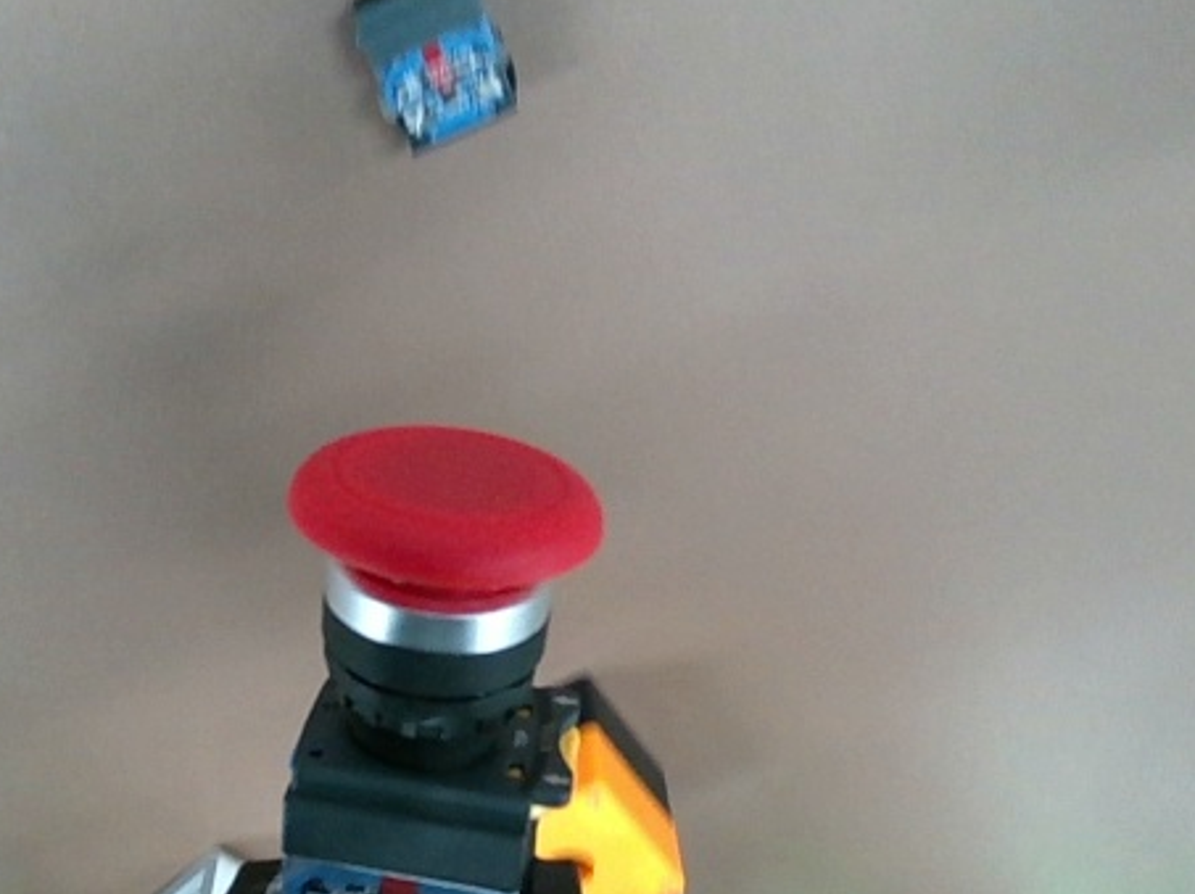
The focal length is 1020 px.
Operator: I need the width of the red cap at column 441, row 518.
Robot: That'd be about 1.5 inches.
